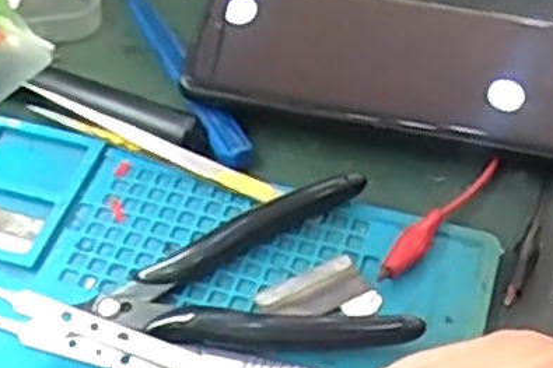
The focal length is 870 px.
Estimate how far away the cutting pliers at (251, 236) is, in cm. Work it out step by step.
Edge pixels: (88, 306), (355, 196)
True span across the view ≈ 10.4 cm
Span in the image = sqrt((355 - 88)^2 + (306 - 196)^2) = 289 px
Depth = focal length * true span / span in the image = 870 * 10.4 / 289 = 31.3 cm
